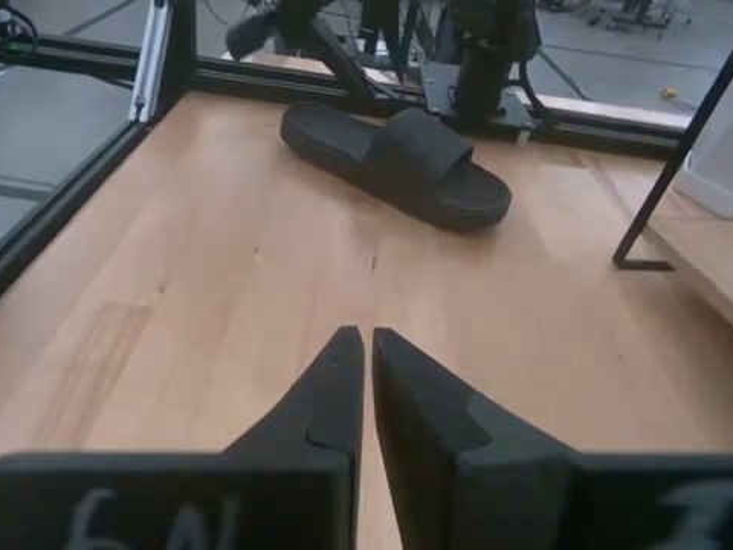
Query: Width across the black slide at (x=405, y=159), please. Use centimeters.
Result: 8.7 centimeters
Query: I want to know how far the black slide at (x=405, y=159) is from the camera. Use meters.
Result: 0.418 meters
